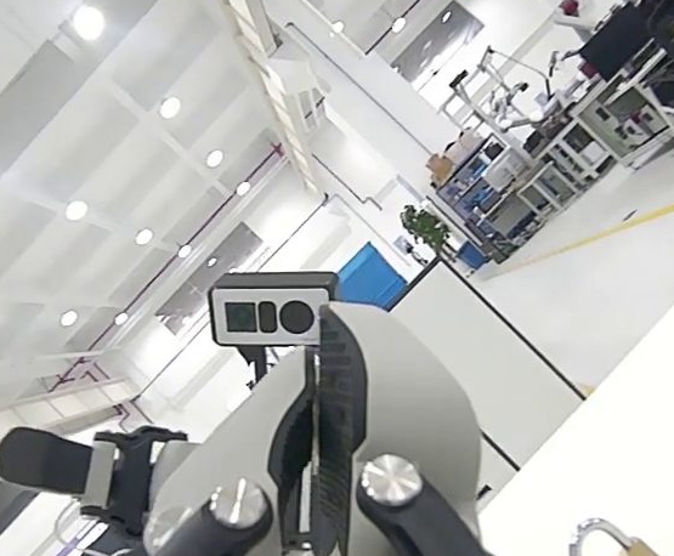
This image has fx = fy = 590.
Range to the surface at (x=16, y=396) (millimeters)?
6417 millimeters
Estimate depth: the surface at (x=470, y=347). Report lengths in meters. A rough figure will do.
2.03 meters
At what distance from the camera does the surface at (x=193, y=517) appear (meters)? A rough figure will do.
0.09 meters
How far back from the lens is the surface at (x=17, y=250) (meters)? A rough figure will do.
5.36 meters
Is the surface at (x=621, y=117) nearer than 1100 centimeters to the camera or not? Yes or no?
yes
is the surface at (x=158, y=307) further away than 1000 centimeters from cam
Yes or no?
no
